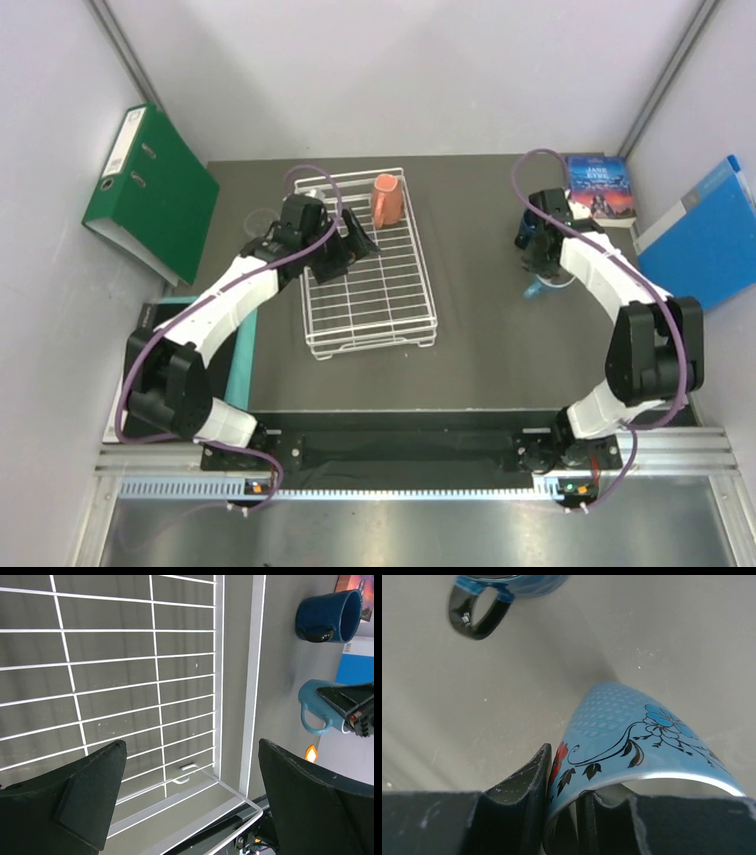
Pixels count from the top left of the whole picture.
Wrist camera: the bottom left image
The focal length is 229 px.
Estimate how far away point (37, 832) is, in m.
0.066
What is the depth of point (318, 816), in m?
0.077
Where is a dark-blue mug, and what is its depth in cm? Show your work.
Position in the image: (327, 616)
Edge pixels: (296, 616), (361, 616)
Size in the image = 361 - 296 = 65 px
Actual size ≈ 11.8 cm
Distance from the camera = focal length × actual size / size in the image = 229 × 11.8 / 65 = 41.6 cm
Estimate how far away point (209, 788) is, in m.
0.429
